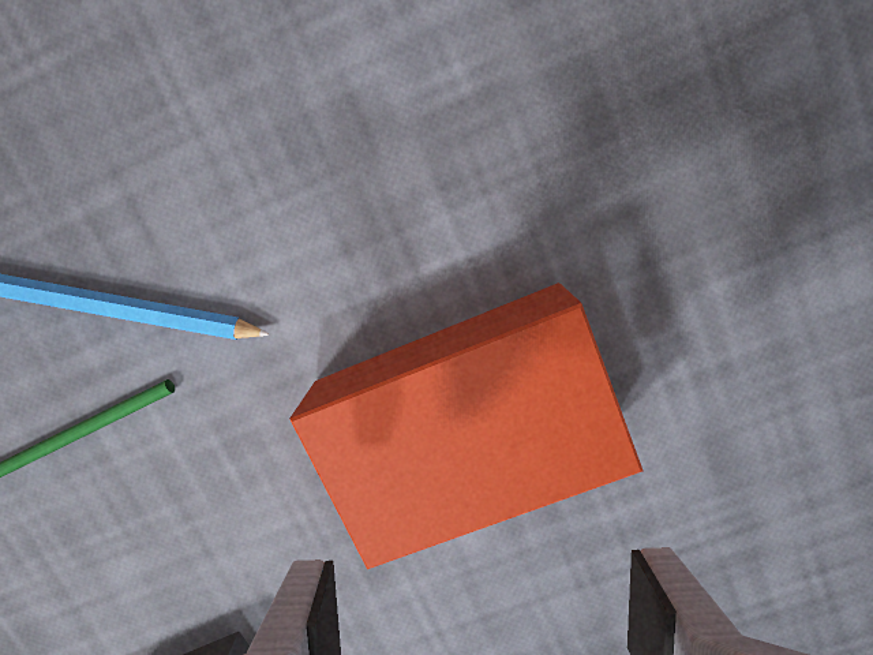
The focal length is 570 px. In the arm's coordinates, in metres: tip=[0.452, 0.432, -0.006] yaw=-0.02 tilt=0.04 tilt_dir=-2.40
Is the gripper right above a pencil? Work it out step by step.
Pencil: pixel (127, 307)
Where the gripper would land: (474, 496)
Gap right in the image ≈ -0.105 m
Gap up in the image ≈ 0.052 m
Image right, in the arm's axes = (cos(yaw), sin(yaw)) = (cos(-0.02), sin(-0.02)) = (1.000, -0.020)
Image up, in the arm's axes = (-sin(yaw), cos(yaw)) = (0.020, 1.000)
Move = gap right × image right + gap up × image up = -0.105 × (1.000, -0.020) + 0.052 × (0.020, 1.000) = (-0.104, 0.054) m
Target = tip + move = (0.452, 0.432) + (-0.104, 0.054) = (0.348, 0.486) m
Length of the move = √((-0.104)² + 0.054²) = 0.117 m
Lined up (within 0.02 m)? 0.117 ≥ 0.02, so no
